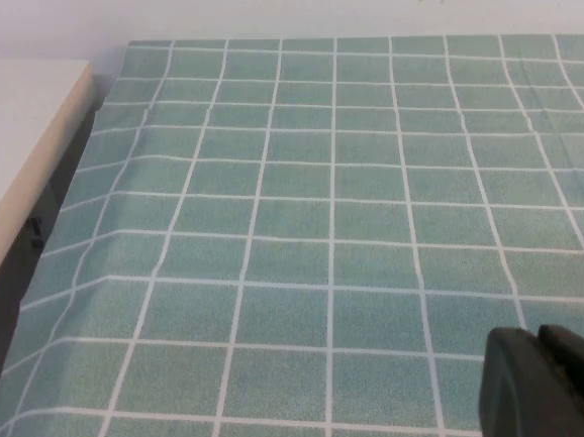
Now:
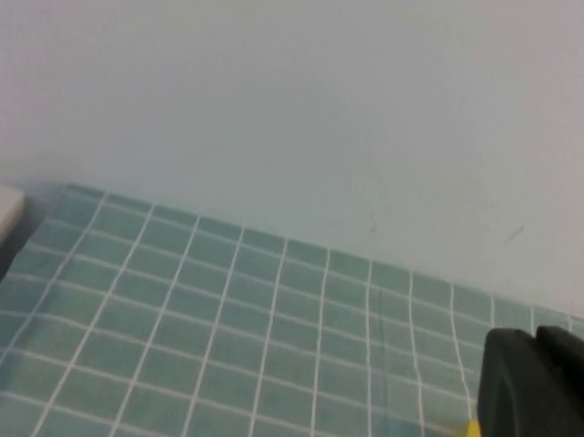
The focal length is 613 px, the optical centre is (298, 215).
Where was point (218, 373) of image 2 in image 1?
[352, 173]
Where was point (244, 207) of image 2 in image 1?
[329, 12]
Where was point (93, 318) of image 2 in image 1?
[194, 150]
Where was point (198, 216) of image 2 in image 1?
[280, 40]
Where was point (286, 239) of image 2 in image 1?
[389, 38]
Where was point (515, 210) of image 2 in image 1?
out of view
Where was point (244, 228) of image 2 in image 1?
[336, 39]
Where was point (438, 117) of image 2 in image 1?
out of view
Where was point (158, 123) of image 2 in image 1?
out of view
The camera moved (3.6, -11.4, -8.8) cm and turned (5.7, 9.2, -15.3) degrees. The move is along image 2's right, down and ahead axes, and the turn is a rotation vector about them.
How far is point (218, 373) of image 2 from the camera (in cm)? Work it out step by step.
Same point in image 1: (352, 173)
Lens distortion: small
Corrected for the turn = (352, 173) rotated by (-5.7, -9.2, 15.3) degrees = (255, 236)
Disparity in y = 236 - 373 = -137 px
Pixels from centre = 236 - 215 = 21 px
Depth = (focal length × move down - pixels from centre × move ahead) / disparity = (613 × (-11.4) - 21 × (-8.8)) / (-137) = (-6988.2 - (-184.8)) / (-137) = -6803.4 / (-137) = 49.7 cm
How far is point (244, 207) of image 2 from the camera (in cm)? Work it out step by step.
Same point in image 1: (329, 12)
Lens distortion: small
Corrected for the turn = (329, 12) rotated by (-5.7, -9.2, 15.3) degrees = (275, 79)
Disparity in y = 79 - 207 = -128 px
Pixels from centre = 79 - 215 = -136 px
Depth = (focal length × move down - pixels from centre × move ahead) / disparity = (613 × (-11.4) - (-136) × (-8.8)) / (-128) = (-6988.2 - 1196.8) / (-128) = -8185 / (-128) = 63.9 cm
